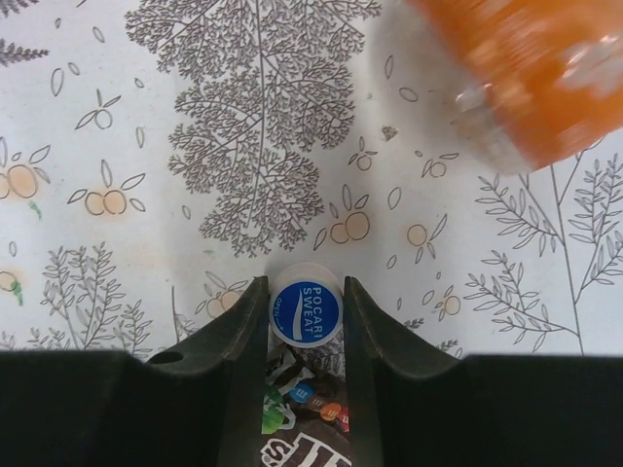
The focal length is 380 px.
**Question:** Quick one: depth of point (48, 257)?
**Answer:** It's roughly 15.4 centimeters from the lens.

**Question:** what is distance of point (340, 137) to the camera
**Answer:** It's roughly 14.5 centimeters from the lens.

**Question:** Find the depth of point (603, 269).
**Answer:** I'd say 15.5 centimeters.

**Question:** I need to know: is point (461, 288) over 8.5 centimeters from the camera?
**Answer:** Yes

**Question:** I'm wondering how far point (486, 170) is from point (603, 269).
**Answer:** Around 6.5 centimeters, point to point.

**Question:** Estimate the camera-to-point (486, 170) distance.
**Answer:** It's about 14.7 centimeters away.

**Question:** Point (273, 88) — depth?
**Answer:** 14.1 centimeters, roughly.

